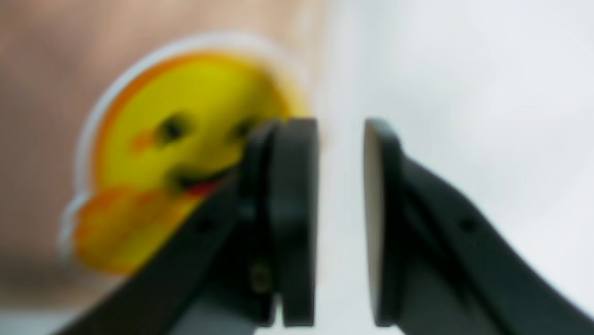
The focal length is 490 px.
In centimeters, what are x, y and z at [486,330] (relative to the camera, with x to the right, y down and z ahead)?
(2.5, 2.2, 6.2)

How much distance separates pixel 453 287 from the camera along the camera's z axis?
72mm

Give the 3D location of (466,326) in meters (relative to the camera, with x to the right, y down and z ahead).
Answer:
(0.025, 0.023, 0.069)

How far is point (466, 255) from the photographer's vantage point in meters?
0.073

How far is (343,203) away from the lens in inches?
8.40

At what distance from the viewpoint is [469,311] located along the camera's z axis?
0.222ft

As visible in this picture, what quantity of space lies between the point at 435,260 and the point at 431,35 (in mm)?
175

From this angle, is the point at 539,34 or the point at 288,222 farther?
the point at 539,34

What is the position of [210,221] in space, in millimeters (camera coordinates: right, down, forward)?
(-15, 10, 90)

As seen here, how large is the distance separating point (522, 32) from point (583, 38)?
36mm

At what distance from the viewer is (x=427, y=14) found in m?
0.230

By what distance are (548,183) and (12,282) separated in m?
0.236

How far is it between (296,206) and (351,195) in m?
0.126

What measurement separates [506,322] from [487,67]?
198 mm

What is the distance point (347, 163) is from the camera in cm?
21.5

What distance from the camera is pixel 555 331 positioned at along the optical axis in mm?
58

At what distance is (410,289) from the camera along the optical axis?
91 mm

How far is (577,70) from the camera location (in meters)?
0.240

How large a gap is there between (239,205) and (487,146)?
17.2 centimetres
